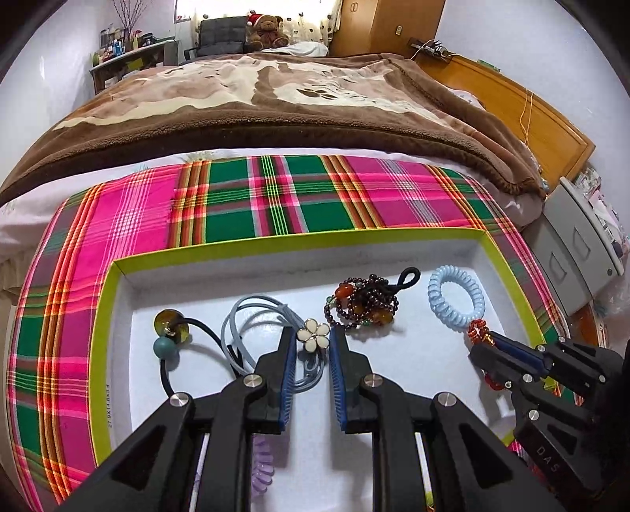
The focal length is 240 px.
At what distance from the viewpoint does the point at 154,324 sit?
0.353ft

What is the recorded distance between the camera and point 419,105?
82.9 cm

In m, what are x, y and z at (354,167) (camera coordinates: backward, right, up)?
(-0.242, 0.041, 0.093)

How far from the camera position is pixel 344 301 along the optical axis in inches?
5.42

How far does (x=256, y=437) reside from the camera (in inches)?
3.43

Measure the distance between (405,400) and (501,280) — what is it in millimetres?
161

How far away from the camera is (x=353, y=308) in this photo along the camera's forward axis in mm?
133

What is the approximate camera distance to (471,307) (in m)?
0.159

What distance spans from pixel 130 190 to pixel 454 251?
0.299m

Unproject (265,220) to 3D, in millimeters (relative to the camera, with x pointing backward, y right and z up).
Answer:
(-180, -37, 27)

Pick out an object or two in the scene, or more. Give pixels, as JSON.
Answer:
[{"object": "dark beaded bracelet", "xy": [364, 303]}, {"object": "white flower hair tie", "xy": [313, 334]}, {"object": "purple spiral tie", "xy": [263, 469]}, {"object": "light blue spiral hair tie", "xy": [455, 295]}, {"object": "grey nightstand", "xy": [580, 252]}, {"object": "brown blanket", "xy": [276, 98]}]

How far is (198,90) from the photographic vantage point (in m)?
0.535

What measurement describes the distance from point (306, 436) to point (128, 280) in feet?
0.438

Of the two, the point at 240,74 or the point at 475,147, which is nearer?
the point at 475,147

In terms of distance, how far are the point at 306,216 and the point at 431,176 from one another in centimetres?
18.0

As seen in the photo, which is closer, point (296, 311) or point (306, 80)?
point (296, 311)

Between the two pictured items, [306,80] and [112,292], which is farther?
[306,80]

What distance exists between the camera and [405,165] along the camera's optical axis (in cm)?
26.8
